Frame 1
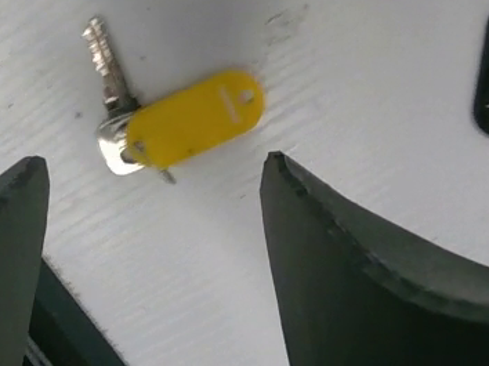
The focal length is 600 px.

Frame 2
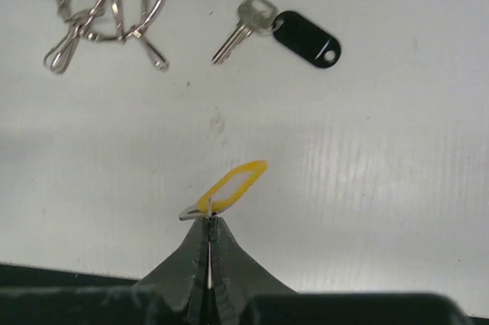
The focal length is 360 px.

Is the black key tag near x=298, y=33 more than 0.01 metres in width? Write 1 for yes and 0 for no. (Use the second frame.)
1
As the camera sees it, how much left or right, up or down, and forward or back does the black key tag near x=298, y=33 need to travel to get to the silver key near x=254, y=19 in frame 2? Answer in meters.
0.028 metres left, then 0.011 metres up, then 0.005 metres forward
